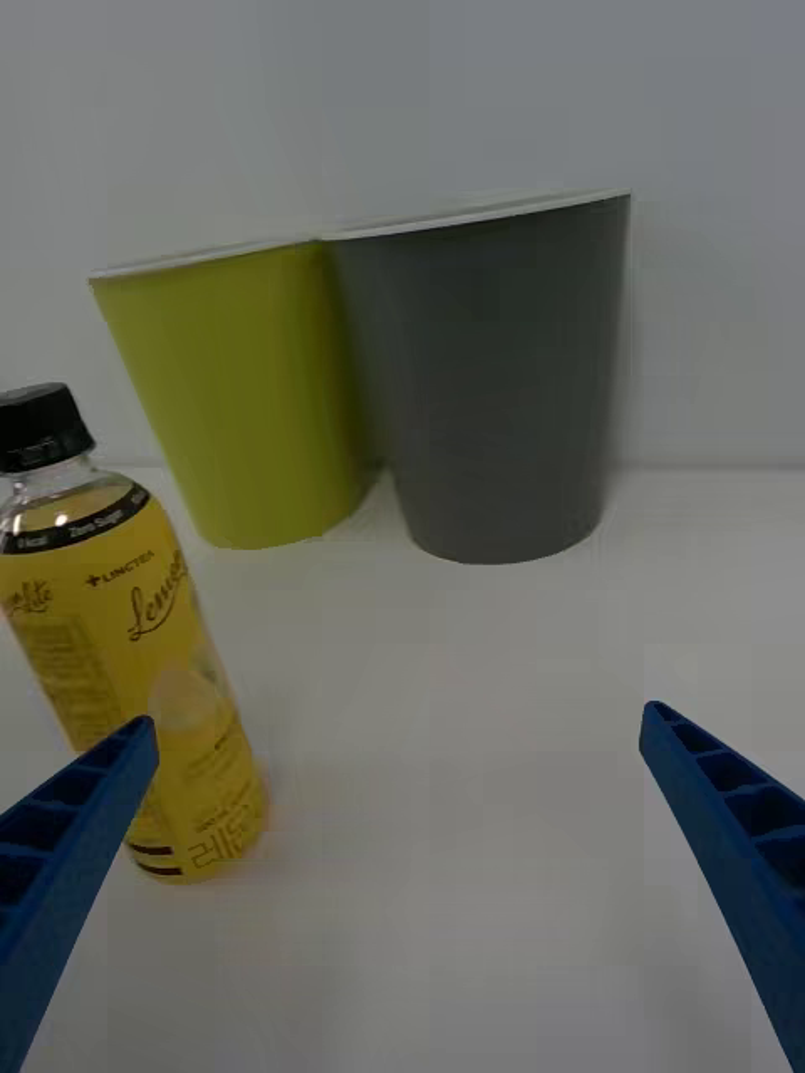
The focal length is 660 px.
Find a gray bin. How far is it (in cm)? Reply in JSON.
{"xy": [487, 374], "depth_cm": 39.5}
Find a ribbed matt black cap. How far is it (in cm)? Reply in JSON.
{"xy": [34, 426], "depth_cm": 20.4}
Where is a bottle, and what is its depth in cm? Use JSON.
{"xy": [99, 590], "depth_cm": 21.3}
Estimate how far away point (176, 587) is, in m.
0.237
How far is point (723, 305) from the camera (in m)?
0.495
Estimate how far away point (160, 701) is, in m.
0.236
